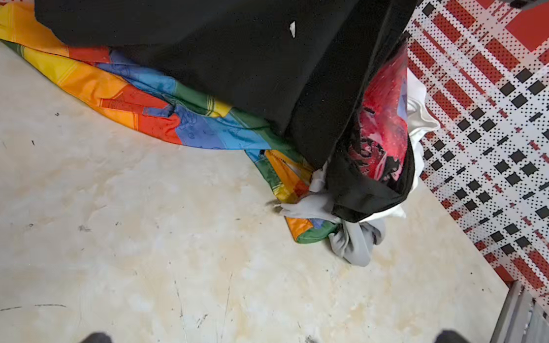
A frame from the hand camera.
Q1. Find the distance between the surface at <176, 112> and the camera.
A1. That's 45.5 cm.

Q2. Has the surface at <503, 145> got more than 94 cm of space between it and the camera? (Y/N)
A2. N.

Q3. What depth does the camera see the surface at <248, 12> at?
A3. It's roughly 32.6 cm from the lens.

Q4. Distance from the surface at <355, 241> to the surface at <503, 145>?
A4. Looks like 43.3 cm.

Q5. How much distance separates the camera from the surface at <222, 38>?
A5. Looks like 36.2 cm.

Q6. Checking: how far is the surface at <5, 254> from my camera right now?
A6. I'd say 29.9 cm.

